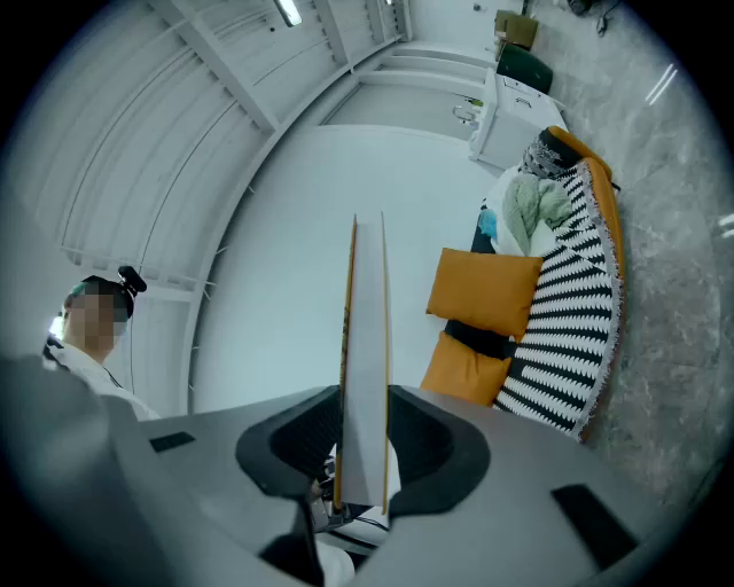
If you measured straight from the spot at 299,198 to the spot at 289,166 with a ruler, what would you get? 46.4 centimetres
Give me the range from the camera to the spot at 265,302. 116.7 centimetres
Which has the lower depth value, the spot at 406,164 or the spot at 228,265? the spot at 406,164
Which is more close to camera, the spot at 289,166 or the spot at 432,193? the spot at 432,193
